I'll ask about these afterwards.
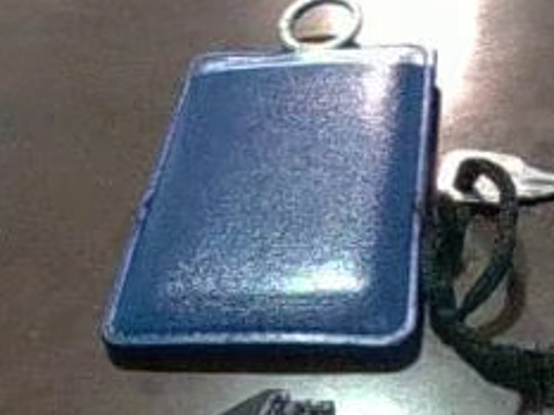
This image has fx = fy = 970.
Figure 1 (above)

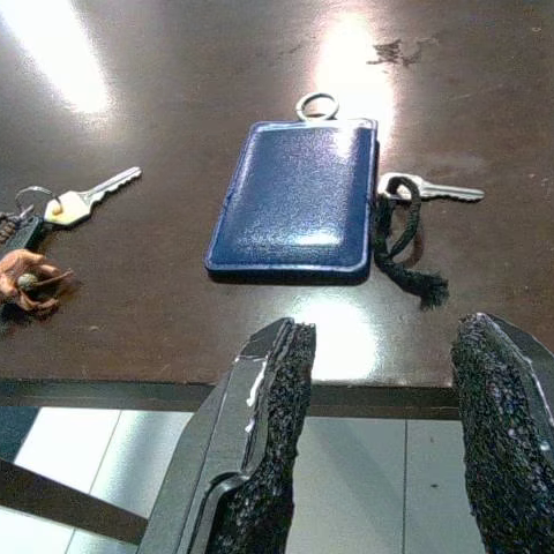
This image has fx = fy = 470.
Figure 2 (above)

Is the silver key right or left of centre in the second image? left
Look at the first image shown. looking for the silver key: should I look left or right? right
